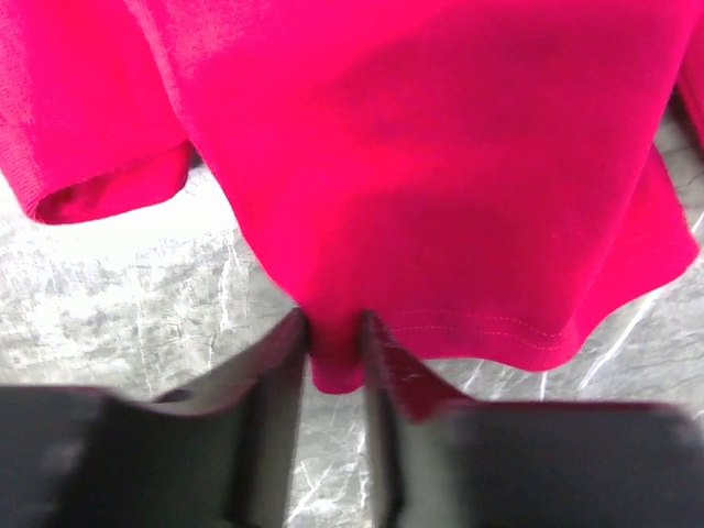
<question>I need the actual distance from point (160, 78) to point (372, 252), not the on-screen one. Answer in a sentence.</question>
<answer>The distance of point (160, 78) from point (372, 252) is about 7.2 cm.</answer>
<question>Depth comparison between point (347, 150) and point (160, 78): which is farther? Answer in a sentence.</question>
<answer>Measured from the camera, the farther of point (347, 150) and point (160, 78) is point (347, 150).</answer>
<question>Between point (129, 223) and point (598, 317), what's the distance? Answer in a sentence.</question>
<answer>Going straight from point (129, 223) to point (598, 317) covers 16.0 cm.</answer>
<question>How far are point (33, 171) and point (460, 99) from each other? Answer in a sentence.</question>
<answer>In the real scene, point (33, 171) and point (460, 99) are separated by 9.7 cm, point to point.</answer>
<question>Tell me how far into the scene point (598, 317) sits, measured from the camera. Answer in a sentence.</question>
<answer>Along the camera's viewing axis, point (598, 317) is 15.1 cm out.</answer>
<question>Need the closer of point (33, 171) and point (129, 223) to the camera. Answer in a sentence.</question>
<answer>Comparing point (33, 171) with point (129, 223), the nearer to the camera is point (33, 171).</answer>
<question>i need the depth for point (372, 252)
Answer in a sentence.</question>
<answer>The depth at point (372, 252) is 13.2 cm.</answer>
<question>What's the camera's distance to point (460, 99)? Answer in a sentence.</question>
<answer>Point (460, 99) has a depth from the camera of 10.6 cm.</answer>
